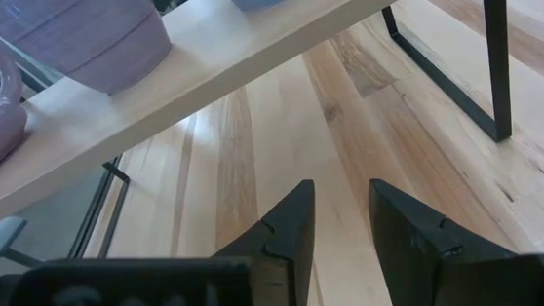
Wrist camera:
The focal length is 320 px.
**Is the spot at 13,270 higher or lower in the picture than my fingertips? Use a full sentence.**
The spot at 13,270 is lower in the picture.

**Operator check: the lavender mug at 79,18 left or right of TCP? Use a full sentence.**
To grasp the lavender mug at 79,18, the jaws have to slide left.

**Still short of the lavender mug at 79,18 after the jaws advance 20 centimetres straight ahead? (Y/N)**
N

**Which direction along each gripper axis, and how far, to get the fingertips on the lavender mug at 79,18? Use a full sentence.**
In the gripper's frame, the offset from the fingertips to the lavender mug at 79,18 is 13.7 centimetres to the left, 5.7 centimetres up and 8.7 centimetres forward.

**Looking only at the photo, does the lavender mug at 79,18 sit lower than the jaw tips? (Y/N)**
N.

